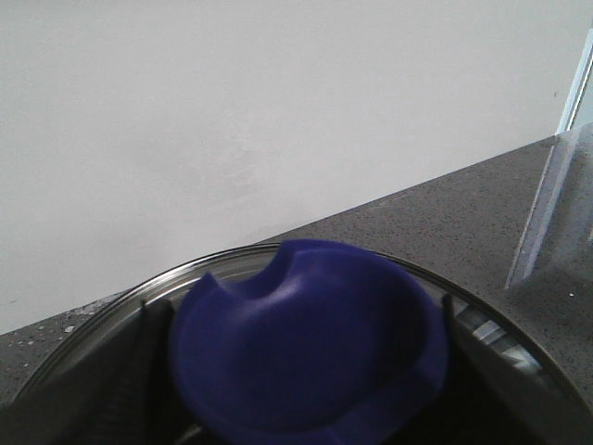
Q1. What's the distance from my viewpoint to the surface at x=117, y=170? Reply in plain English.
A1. The depth is 339 millimetres.

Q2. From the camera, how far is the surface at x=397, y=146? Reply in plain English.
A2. Close to 489 millimetres.

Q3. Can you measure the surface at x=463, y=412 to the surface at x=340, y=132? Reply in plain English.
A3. That's roughly 375 millimetres.

